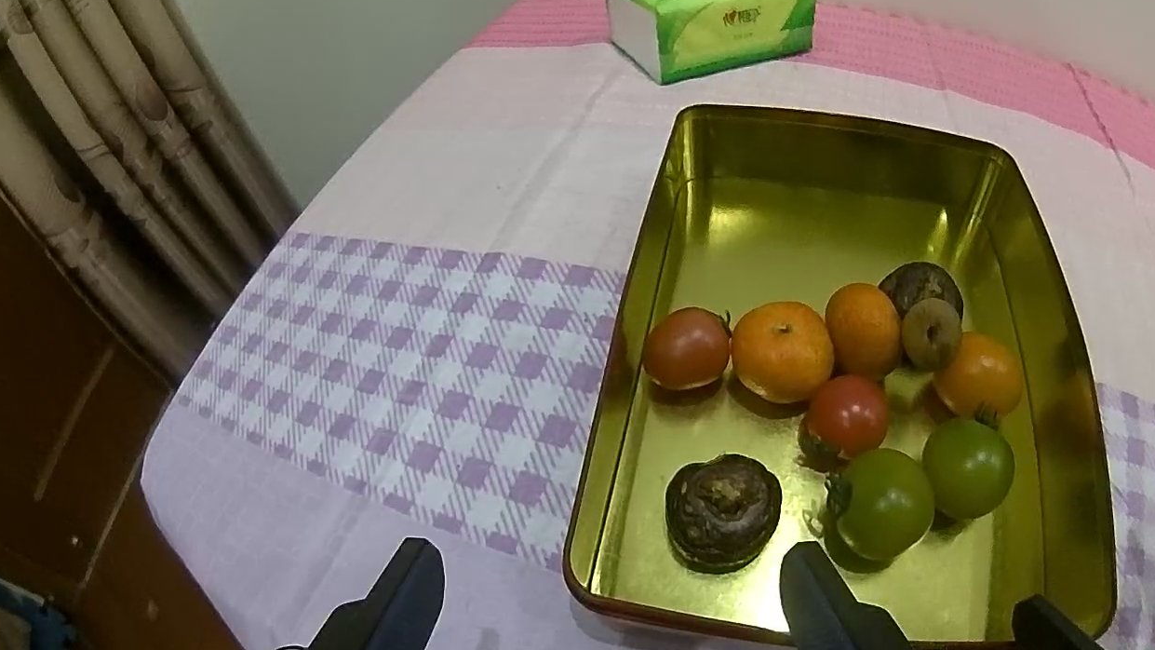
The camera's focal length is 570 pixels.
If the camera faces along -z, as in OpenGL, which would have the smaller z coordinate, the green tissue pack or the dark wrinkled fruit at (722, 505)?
the green tissue pack
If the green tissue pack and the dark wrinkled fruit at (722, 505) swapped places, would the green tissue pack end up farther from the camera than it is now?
no
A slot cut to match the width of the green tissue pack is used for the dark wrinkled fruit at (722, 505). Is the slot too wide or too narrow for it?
too wide
